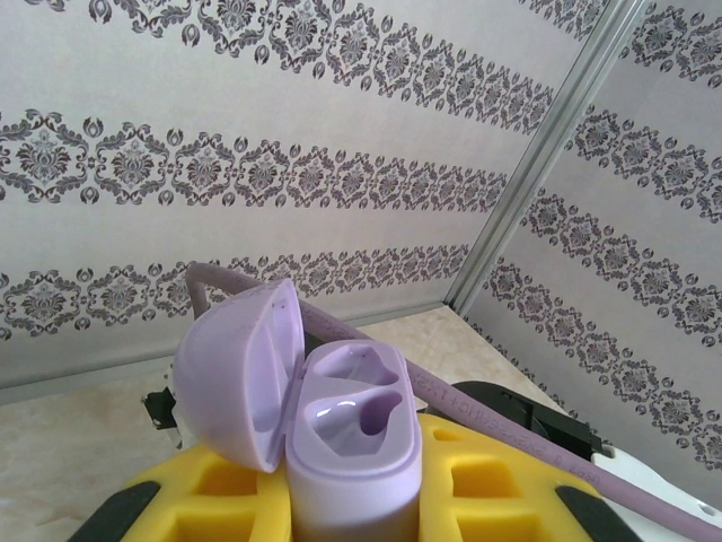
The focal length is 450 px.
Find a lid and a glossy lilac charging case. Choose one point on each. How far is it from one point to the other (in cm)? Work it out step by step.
Lid: pixel (239, 358), depth ≈ 6.1 cm
Glossy lilac charging case: pixel (336, 407), depth ≈ 7.7 cm
Difference in the image plane ≈ 1.7 cm
Depth difference = 7.7 - 6.1 = 1.6 cm
Total distance = sqrt(difference in the image plane^2 + depth difference^2) = sqrt(1.7^2 + 1.6^2) = 2.3 cm
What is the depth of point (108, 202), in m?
0.362
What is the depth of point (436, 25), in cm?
45.0
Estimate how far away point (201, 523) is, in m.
0.062
